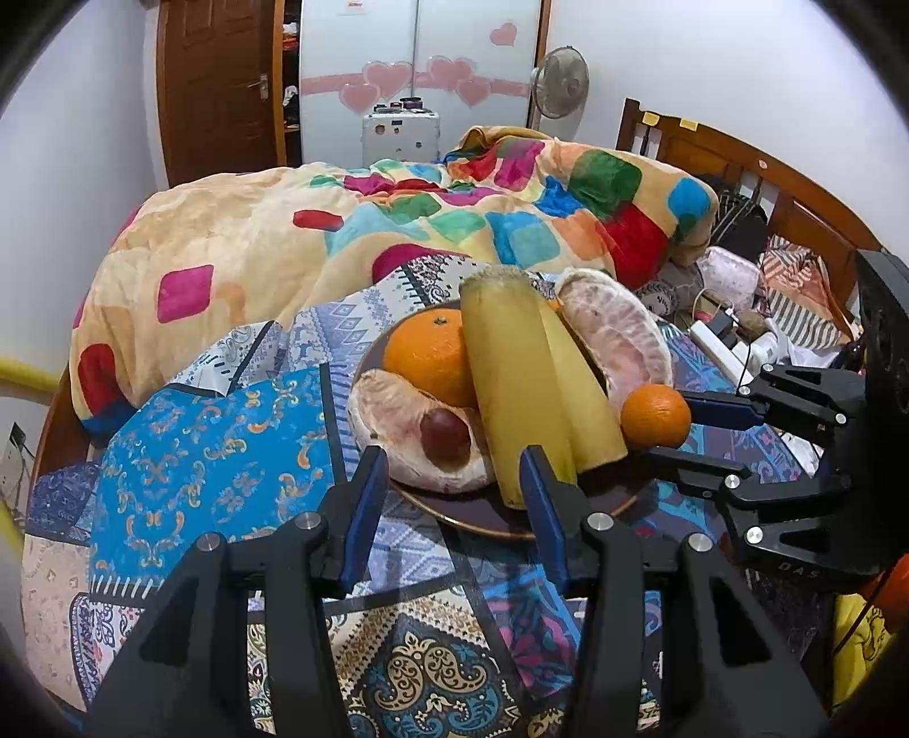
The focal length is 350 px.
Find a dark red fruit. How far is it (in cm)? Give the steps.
Position in the image: (445, 434)
Endpoints: (438, 407), (452, 472)
Size in the image = √((452 − 438)² + (472 − 407)²) = 66 px
Real size ≈ 3.0 cm
Depth = focal length × real size / size in the image = 350 × 3.0 / 66 = 15.9 cm
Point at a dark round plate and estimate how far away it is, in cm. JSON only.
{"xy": [455, 510], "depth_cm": 14.7}
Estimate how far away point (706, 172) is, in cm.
94.2
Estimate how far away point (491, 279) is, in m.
0.150
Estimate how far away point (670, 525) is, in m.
0.155
